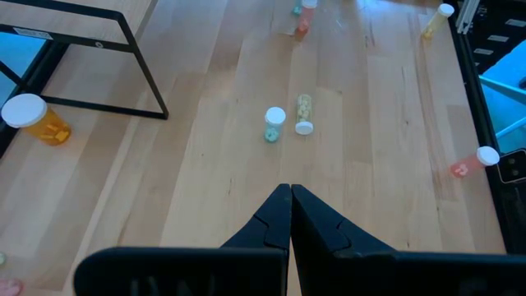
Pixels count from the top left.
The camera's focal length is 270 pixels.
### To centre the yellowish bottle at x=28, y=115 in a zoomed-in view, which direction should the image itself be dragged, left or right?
right

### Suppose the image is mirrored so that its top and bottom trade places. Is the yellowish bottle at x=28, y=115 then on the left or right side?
left

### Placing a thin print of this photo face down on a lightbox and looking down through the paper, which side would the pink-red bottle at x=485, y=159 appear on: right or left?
left

